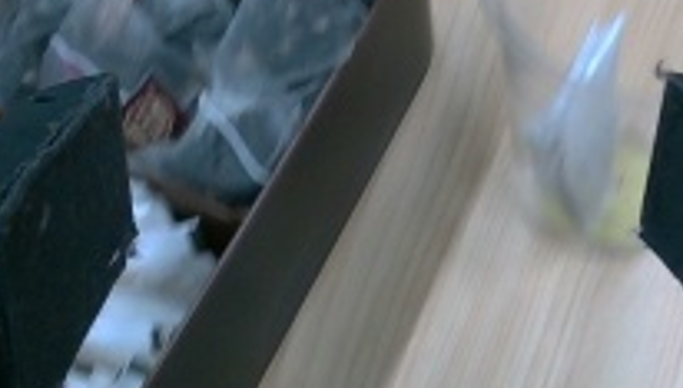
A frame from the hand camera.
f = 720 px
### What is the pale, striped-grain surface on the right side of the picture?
A light wood-grain surface

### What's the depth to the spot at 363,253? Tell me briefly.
It's about 22.5 cm away.

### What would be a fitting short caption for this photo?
Gripper over a dark box of sheer pouches

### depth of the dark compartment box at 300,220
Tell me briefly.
I'd estimate 19.5 cm.

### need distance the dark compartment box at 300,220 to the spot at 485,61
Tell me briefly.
Just about 9.8 cm.

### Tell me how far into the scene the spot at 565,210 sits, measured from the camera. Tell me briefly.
Its depth is about 21.7 cm.

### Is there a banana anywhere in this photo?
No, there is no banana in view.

